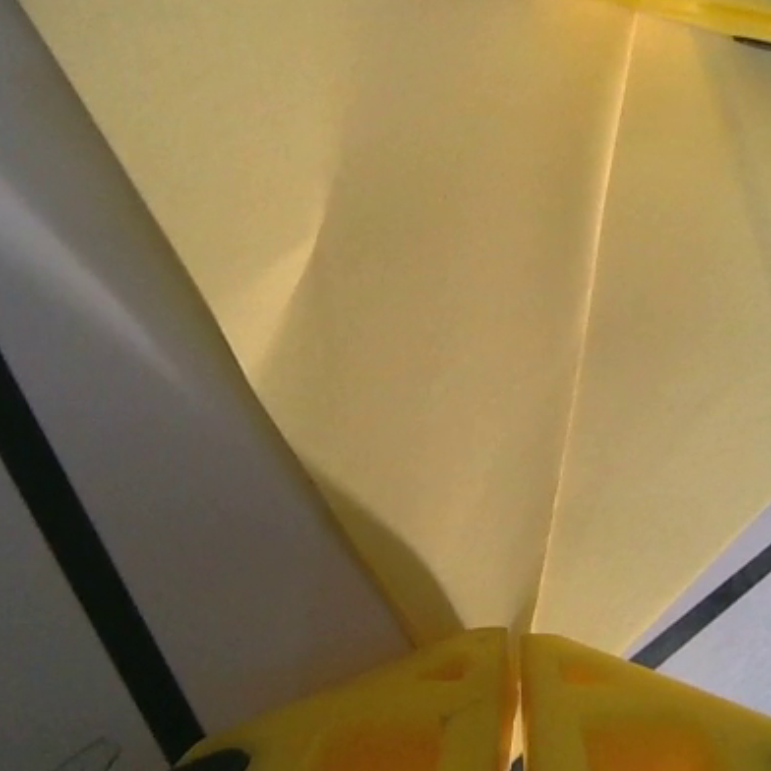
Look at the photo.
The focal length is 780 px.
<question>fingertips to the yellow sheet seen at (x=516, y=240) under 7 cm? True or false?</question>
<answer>true</answer>
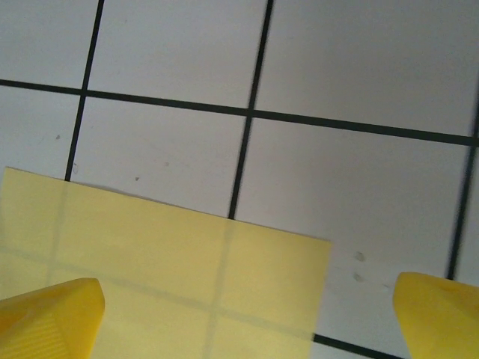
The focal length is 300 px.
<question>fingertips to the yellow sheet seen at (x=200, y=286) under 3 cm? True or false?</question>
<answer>false</answer>
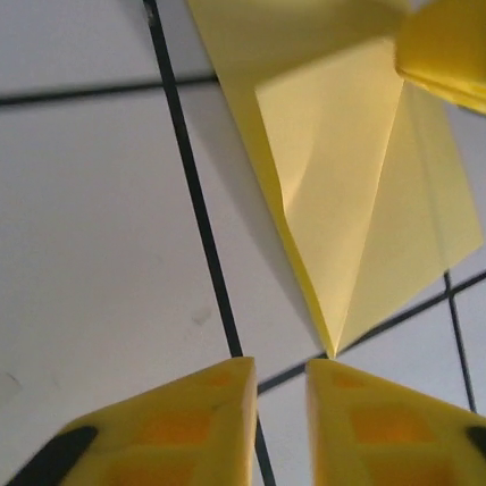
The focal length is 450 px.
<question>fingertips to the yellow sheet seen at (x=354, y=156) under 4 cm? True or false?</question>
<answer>false</answer>
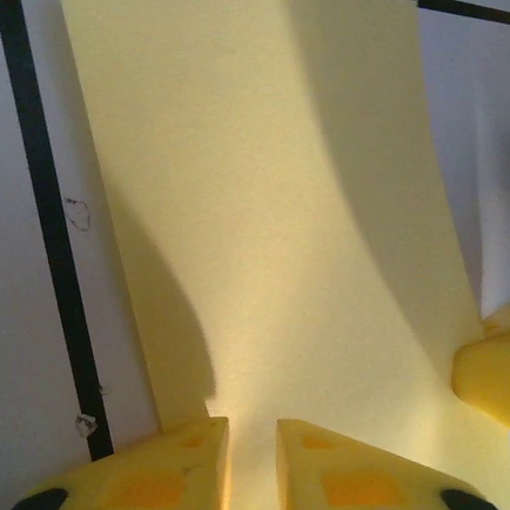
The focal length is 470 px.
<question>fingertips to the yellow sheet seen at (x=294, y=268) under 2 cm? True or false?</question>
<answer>false</answer>
